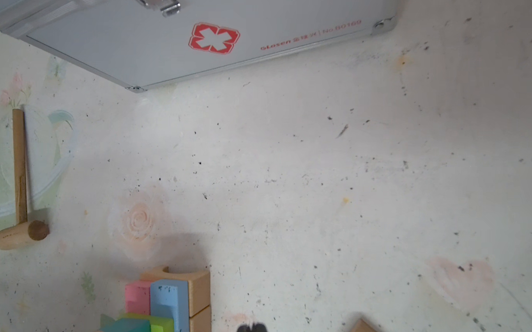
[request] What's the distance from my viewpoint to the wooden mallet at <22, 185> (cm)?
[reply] approx. 33.4 cm
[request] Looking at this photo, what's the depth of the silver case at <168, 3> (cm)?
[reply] approx. 15.3 cm
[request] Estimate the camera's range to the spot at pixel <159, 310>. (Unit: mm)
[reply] approx. 199 mm
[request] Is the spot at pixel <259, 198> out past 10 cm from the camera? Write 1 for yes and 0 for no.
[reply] 1
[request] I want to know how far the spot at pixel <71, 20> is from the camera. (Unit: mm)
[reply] approx. 172 mm
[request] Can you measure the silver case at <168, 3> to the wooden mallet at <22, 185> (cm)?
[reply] approx. 34.6 cm
